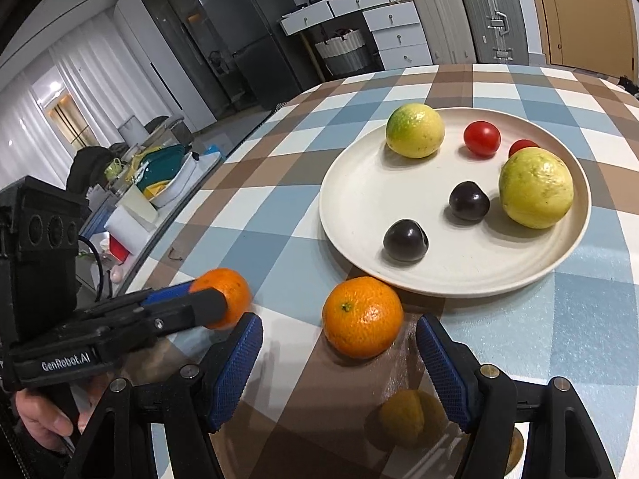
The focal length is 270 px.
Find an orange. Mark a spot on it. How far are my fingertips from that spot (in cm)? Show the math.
Where the fingertips would meet: pixel (341, 325), depth ≈ 12.9 cm
Orange: pixel (361, 313), depth ≈ 11.9 cm
Forward = object depth − fingertip depth = 11.9 − 12.9 = -1.0 cm
Right of the fingertips ≈ 0.9 cm
Down from the fingertips ≈ -0.8 cm
Straight-line distance = √(forward² + right² + down²) = √((-1.0)² + 0.9² + (-0.8)²) = 1.6 cm
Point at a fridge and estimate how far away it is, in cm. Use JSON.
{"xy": [249, 30], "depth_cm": 150.3}
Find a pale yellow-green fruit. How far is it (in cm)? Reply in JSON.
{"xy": [535, 179], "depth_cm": 11.2}
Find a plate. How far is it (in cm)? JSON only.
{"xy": [371, 186], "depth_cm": 21.8}
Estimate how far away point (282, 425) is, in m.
0.13
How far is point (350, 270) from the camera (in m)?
0.18
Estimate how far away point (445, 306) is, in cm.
13.9
